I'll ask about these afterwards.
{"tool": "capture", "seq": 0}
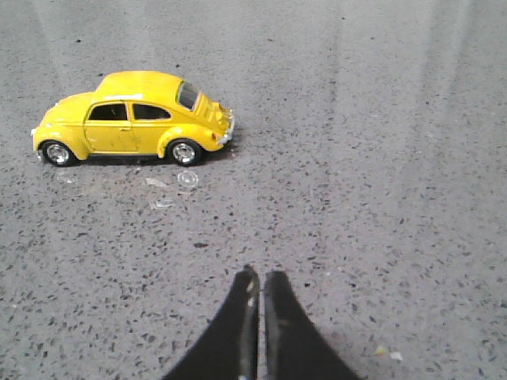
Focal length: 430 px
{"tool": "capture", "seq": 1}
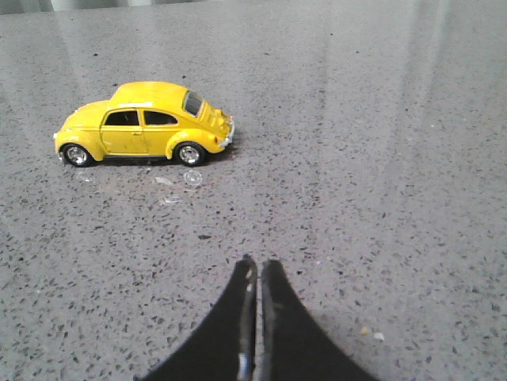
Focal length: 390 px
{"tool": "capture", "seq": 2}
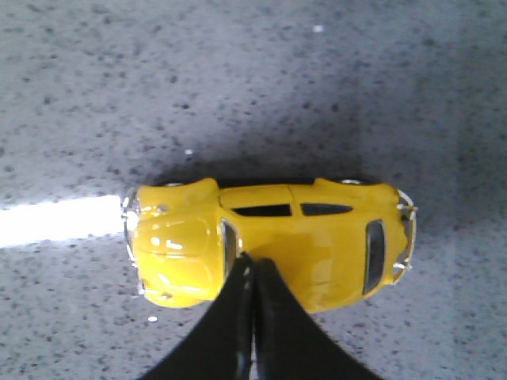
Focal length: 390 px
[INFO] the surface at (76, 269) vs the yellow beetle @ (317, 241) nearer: the yellow beetle @ (317, 241)
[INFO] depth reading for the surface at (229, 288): 9.4 cm
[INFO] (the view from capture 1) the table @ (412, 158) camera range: 23.5 cm
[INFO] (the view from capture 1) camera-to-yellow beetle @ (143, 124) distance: 22.8 cm
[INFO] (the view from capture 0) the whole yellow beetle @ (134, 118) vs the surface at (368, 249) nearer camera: the surface at (368, 249)
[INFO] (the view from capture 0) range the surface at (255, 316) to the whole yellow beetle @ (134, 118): 16.4 cm
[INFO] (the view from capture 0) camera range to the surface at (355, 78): 31.9 cm
